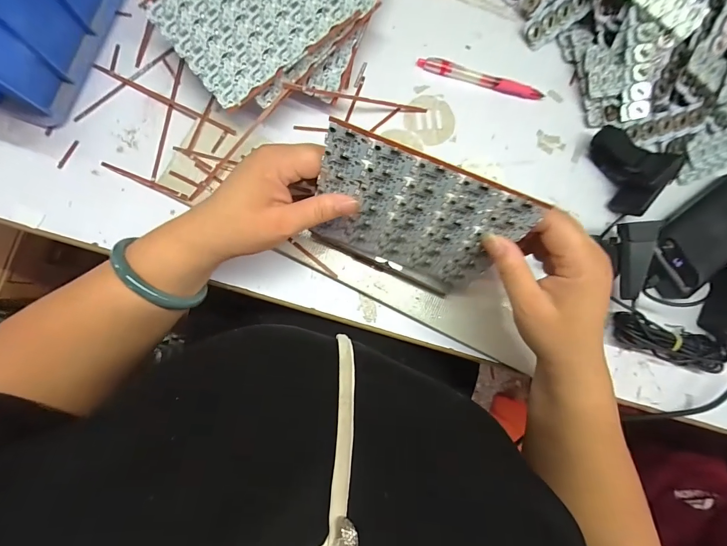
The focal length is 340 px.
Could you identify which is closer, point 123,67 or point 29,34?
point 29,34

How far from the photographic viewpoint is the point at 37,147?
0.314 m

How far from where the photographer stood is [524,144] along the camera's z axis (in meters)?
0.372

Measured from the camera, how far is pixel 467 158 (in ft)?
1.176

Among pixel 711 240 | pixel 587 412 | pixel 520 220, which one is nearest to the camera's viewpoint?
pixel 520 220

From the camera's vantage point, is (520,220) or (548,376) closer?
(520,220)

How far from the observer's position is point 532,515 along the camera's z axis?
198mm

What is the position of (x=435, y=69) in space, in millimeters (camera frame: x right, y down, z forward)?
(78, -217, 363)

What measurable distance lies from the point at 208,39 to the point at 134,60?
0.095 m

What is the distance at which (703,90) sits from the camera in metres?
0.381

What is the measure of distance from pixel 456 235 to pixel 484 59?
0.254 m

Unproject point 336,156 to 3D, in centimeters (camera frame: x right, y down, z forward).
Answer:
(-1.8, -7.7, 22.6)

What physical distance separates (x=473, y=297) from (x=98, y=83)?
405 millimetres

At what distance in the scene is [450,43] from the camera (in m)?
0.373

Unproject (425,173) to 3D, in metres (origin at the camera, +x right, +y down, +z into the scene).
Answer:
(0.040, -0.064, 0.219)

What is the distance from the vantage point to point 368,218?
0.870 feet

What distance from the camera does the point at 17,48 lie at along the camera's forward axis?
0.263 m

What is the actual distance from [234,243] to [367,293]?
0.134 m

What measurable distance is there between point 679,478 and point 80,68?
1020mm

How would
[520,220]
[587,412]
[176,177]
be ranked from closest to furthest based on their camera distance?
[520,220] < [587,412] < [176,177]

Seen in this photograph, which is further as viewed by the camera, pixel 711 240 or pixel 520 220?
pixel 711 240

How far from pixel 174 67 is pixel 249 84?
0.101 m

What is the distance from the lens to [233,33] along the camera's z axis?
0.295 meters
